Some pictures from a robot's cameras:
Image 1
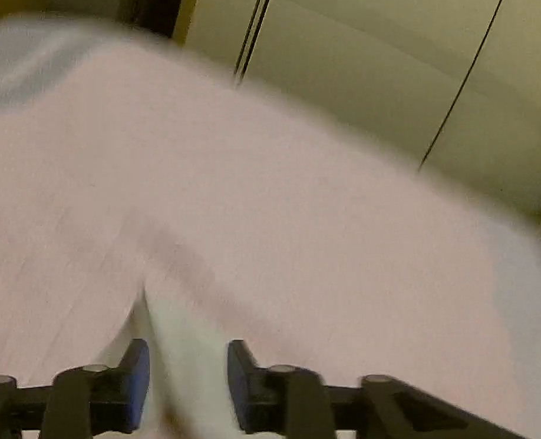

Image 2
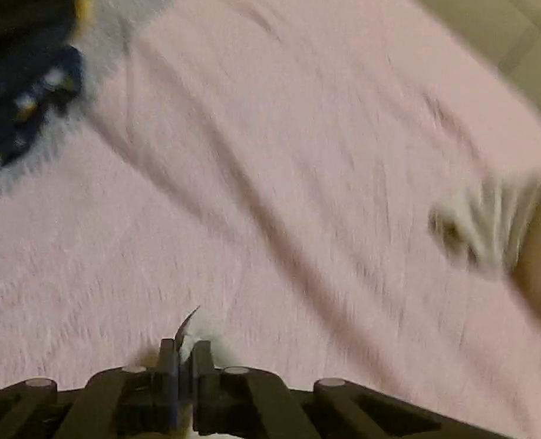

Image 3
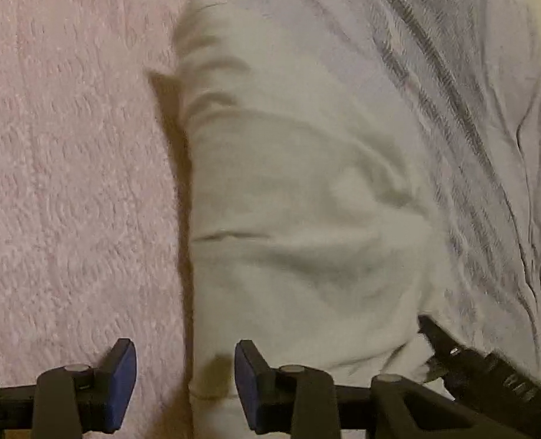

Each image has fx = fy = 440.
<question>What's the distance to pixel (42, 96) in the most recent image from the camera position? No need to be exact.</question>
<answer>15cm.</answer>
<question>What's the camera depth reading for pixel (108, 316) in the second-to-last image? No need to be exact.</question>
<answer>18cm.</answer>
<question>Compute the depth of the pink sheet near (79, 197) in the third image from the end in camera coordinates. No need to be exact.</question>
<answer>49cm.</answer>
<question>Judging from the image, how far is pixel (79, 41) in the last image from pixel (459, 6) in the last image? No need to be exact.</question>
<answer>62cm.</answer>
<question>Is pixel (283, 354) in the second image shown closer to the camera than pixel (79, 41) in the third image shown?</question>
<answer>Nope.</answer>
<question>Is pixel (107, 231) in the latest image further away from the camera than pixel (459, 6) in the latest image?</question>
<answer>Nope.</answer>
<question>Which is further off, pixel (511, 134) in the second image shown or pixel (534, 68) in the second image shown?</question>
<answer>Pixel (534, 68) in the second image shown.</answer>
